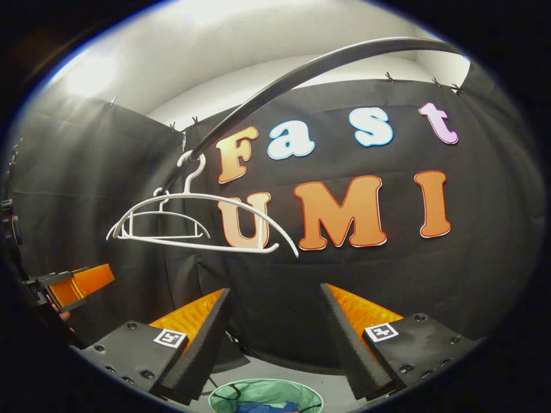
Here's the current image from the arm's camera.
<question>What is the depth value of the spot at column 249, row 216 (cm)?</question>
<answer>About 92.3 cm.</answer>
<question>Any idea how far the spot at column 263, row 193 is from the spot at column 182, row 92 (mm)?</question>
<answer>About 1806 mm.</answer>
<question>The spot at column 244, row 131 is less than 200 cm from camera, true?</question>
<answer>Yep.</answer>
